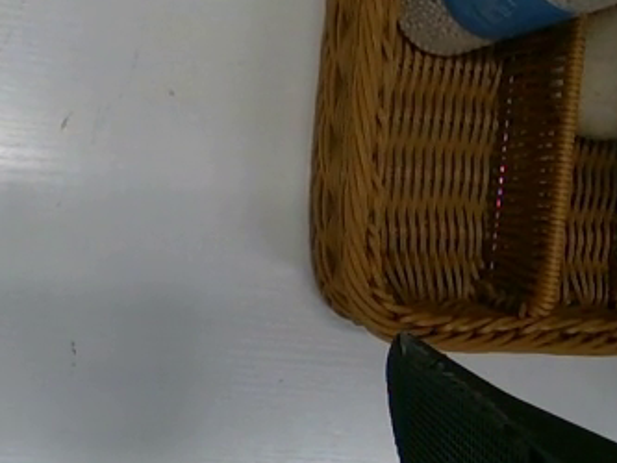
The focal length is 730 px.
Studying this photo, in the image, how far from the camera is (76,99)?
0.31m

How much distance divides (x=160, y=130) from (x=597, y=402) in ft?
0.97

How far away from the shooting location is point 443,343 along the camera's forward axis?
1.056 ft

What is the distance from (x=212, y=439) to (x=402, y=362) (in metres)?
0.23

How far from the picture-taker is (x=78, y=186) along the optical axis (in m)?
0.31

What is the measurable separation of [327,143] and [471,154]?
0.09 m

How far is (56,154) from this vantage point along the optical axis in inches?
12.18

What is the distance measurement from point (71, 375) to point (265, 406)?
97 mm

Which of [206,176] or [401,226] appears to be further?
[401,226]

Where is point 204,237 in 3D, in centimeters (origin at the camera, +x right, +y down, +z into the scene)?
(-4.9, 0.3, 33.9)

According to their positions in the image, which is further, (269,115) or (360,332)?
(360,332)

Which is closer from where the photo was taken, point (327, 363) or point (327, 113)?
point (327, 113)

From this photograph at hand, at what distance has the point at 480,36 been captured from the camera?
13.30 inches

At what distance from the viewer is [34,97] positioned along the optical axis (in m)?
0.30

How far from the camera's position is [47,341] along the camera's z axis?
311mm

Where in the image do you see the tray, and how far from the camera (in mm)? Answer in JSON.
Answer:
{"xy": [423, 275], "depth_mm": 381}

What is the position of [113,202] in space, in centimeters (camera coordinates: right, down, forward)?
(-8.8, -1.3, 32.1)

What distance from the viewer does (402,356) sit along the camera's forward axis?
0.451 feet
